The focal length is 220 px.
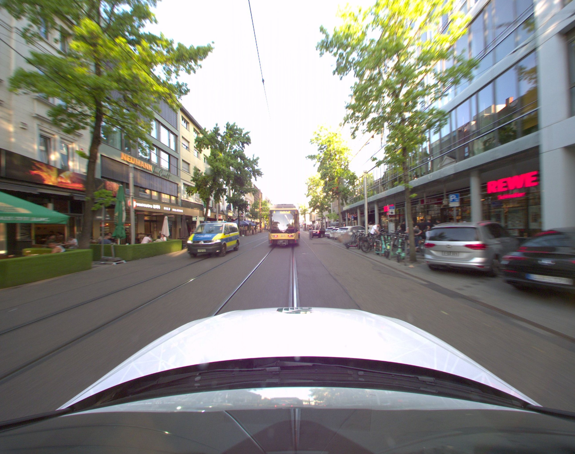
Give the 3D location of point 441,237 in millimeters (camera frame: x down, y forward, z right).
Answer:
(389, 6873, 4802)

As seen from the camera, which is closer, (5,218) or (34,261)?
(5,218)

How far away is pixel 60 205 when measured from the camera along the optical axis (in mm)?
12844

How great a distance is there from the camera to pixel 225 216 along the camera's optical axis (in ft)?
120

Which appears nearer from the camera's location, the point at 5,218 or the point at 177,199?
the point at 5,218

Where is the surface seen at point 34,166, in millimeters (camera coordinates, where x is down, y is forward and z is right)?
(-2652, 9740, -11636)

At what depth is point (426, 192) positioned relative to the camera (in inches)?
674

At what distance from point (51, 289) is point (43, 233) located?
13244mm

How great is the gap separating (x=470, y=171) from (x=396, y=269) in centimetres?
735

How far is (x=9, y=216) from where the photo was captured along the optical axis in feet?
20.8

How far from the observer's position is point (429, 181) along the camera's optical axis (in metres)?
13.6

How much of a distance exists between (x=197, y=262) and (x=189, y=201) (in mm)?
22025

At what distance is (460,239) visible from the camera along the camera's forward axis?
645cm

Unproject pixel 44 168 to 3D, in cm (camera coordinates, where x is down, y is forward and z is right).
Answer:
(-265, 1013, -1164)

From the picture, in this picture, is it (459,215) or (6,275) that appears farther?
(459,215)

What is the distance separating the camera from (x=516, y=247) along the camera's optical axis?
15.9ft

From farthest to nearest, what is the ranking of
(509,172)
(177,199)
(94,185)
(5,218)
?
(177,199)
(509,172)
(94,185)
(5,218)

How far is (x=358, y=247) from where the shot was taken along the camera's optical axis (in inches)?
593

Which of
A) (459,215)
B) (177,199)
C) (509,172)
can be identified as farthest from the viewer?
(177,199)

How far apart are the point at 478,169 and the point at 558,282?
8851 millimetres

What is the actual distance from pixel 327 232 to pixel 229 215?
19.5 metres

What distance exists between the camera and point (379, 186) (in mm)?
21791

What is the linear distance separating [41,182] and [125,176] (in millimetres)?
8412
